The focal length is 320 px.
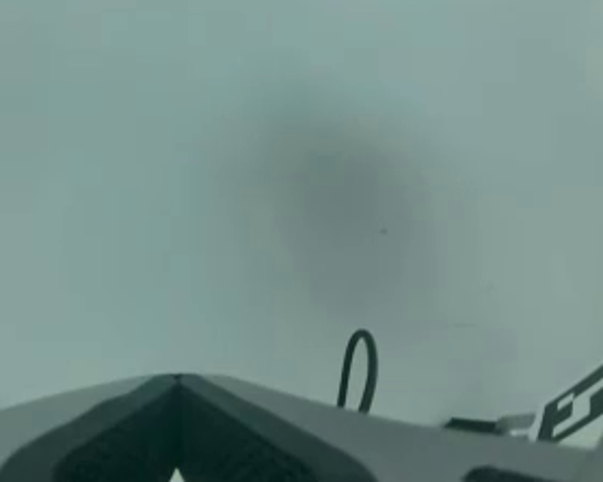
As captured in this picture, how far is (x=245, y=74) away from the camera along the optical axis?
0.918 feet

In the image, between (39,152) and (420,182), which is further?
(420,182)

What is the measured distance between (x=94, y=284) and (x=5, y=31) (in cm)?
25.4

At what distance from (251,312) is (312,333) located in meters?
0.069

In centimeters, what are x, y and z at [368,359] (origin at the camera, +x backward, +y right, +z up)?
(-36.4, 7.6, -12.7)

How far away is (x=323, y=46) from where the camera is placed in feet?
1.032

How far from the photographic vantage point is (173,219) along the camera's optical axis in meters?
0.261

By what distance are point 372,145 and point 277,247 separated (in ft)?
0.478

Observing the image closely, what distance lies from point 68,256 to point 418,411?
439 mm

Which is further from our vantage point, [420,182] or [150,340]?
[420,182]

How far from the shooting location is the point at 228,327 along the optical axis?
29.3 cm

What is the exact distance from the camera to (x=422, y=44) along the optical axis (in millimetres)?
375

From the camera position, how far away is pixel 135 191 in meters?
0.244

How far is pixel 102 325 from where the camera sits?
0.792ft

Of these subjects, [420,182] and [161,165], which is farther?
[420,182]

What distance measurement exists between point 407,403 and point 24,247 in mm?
450

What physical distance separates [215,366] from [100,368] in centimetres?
10.7

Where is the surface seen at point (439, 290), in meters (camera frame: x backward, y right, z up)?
(-0.400, 0.163, -0.057)

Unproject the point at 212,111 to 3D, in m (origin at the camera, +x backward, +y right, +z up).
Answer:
(-0.269, -0.073, 0.115)

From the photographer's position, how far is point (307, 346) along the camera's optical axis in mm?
331

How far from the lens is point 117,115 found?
0.758 ft
